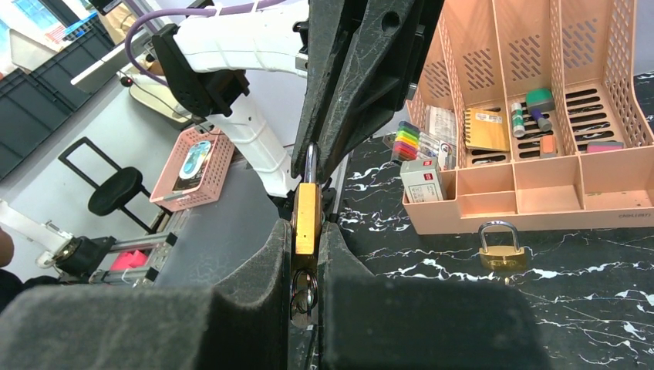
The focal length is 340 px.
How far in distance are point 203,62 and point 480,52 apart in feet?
1.66

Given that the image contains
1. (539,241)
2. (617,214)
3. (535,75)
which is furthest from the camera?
(535,75)

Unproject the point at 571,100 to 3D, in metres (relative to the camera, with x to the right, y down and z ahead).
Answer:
(0.462, -0.167, 0.627)

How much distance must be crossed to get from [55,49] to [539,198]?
2705 millimetres

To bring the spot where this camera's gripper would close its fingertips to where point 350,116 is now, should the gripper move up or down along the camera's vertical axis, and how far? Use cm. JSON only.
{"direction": "up", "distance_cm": 5.3}

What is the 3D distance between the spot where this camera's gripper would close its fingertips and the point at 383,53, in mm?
86

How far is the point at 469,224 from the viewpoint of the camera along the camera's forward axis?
53.4 cm

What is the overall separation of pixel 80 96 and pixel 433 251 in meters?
2.47

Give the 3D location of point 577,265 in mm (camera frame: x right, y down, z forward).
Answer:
(338, 105, 448)

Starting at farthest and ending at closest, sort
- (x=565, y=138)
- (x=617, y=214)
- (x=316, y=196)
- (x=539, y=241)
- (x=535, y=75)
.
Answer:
(x=535, y=75) → (x=565, y=138) → (x=539, y=241) → (x=617, y=214) → (x=316, y=196)

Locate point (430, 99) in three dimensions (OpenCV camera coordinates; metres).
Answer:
(0.225, -0.195, 0.728)

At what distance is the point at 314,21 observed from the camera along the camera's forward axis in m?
0.16

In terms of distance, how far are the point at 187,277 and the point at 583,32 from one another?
3.110 ft

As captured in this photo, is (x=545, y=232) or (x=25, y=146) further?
(x=25, y=146)

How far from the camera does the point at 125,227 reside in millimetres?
2225

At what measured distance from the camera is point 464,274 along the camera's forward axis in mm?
517

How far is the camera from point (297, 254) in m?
0.10

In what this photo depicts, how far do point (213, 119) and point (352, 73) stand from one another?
0.38 m

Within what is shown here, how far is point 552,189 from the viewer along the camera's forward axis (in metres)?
0.51

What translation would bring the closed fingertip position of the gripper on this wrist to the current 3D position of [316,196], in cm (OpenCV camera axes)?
(0.3, -1.4, 0.0)

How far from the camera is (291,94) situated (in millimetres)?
852

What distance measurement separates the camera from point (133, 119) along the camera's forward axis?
7.995ft

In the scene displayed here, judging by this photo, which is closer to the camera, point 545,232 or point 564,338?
point 564,338

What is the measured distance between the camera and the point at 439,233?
0.57 metres

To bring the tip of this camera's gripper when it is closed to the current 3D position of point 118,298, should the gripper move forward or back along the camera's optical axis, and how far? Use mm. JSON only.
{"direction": "back", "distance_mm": 117}

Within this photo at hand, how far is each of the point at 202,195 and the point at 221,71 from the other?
583mm

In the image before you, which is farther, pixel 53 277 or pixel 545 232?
pixel 53 277
